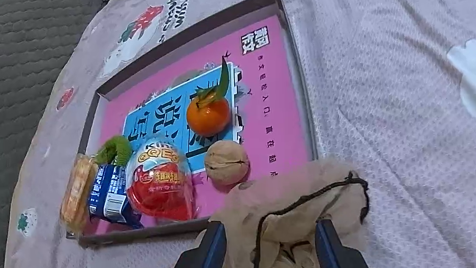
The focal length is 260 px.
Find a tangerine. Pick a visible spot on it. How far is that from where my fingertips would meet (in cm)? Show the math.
Where the fingertips would meet: pixel (274, 232), depth ≈ 12.9 cm
Tangerine: pixel (207, 119), depth ≈ 20.2 cm
Forward = object depth − fingertip depth = 20.2 − 12.9 = 7.3 cm
Right of the fingertips ≈ -5.3 cm
Down from the fingertips ≈ -7.0 cm
Total distance = √(forward² + right² + down²) = √(7.3² + (-5.3)² + (-7.0)²) = 11.4 cm
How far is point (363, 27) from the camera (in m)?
0.207
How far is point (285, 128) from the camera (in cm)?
19.6
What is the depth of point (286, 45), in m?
0.228
